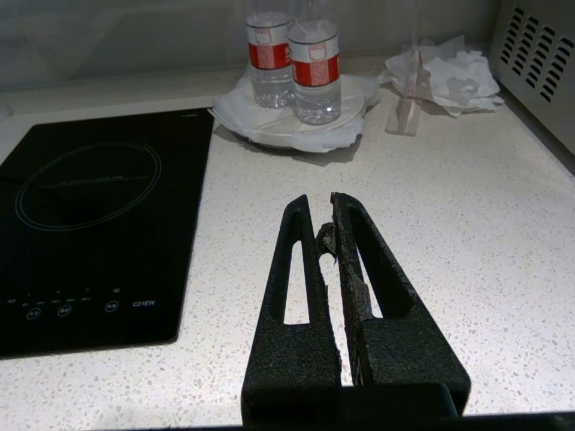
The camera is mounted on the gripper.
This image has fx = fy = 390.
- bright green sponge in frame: no
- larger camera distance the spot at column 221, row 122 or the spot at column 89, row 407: the spot at column 221, row 122
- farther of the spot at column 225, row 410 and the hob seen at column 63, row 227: the hob seen at column 63, row 227
